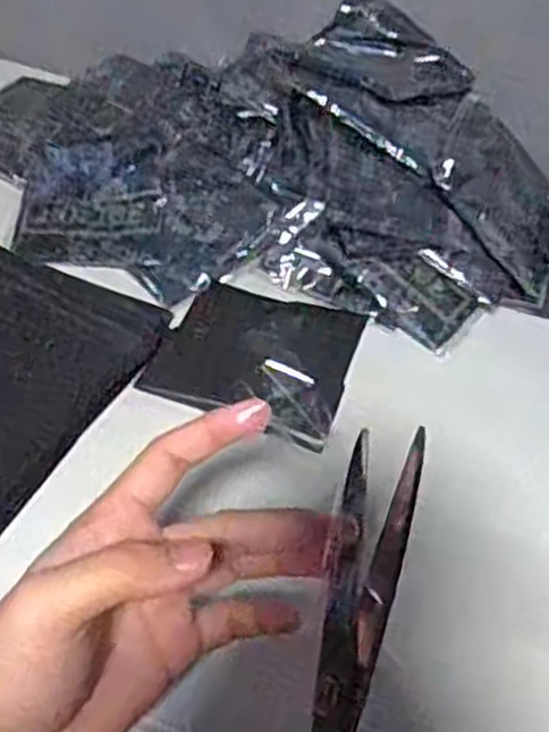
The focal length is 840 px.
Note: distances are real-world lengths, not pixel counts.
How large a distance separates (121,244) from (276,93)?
0.184 metres

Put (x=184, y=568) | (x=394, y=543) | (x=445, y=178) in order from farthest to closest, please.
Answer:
(x=445, y=178) > (x=394, y=543) > (x=184, y=568)

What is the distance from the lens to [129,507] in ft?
1.114

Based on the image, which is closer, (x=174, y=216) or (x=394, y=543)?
(x=394, y=543)

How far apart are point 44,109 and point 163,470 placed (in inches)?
21.36

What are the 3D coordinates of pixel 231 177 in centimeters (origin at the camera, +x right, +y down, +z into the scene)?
(-3.5, -15.4, 69.4)

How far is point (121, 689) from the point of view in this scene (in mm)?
333

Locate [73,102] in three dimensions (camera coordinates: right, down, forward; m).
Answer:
(-0.186, -0.243, 0.781)

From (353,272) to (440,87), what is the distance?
0.192 metres

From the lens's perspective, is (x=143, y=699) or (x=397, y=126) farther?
(x=397, y=126)

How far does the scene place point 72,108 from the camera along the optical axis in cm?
77.3

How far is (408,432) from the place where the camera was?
0.572 metres

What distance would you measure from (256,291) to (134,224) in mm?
115

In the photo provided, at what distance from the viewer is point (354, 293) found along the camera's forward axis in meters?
0.679

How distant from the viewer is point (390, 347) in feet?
2.146

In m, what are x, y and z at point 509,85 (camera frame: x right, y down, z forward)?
(0.203, -0.241, 0.740)

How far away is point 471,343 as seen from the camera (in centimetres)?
66.9

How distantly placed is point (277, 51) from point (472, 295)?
0.271 metres

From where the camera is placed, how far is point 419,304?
0.660 metres

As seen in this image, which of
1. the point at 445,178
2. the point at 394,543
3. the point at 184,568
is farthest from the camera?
the point at 445,178

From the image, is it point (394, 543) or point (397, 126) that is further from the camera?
point (397, 126)

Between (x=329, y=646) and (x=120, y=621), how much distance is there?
0.085 meters

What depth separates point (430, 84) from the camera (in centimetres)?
73.6
